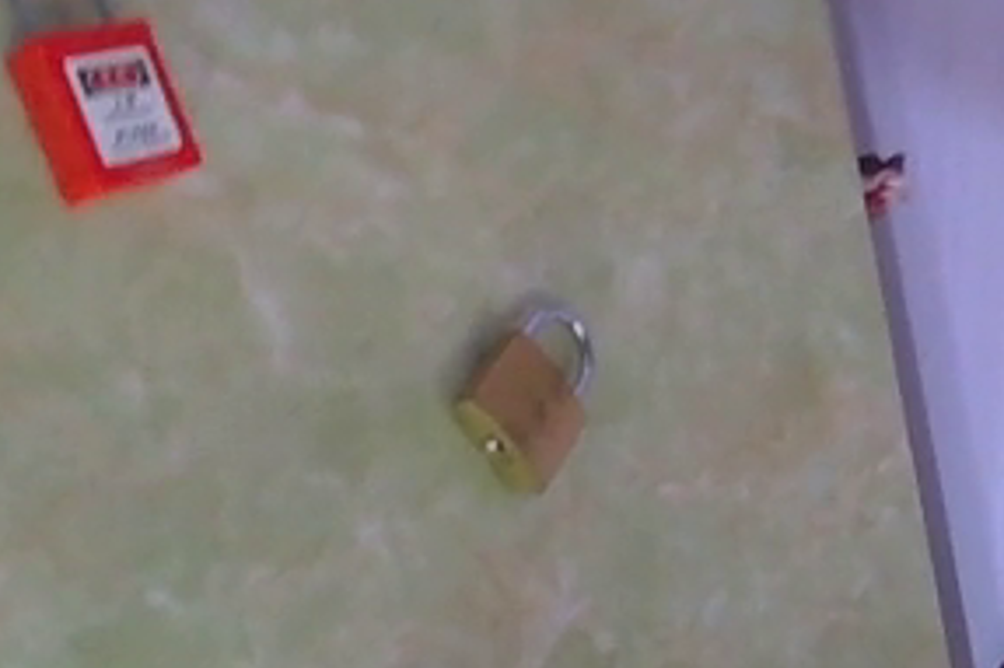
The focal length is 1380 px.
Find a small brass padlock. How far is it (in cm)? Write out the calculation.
Pixel: (522, 400)
Edge pixels: (469, 364), (582, 421)
Apparent size = √((582 − 469)² + (421 − 364)²) = 127 px
Real size ≈ 4.8 cm
Distance from the camera = focal length × real size / apparent size = 1380 × 4.8 / 127 = 52.2 cm
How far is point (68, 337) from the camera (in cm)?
38.9
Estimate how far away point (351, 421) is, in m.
0.46
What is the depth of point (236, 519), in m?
0.42
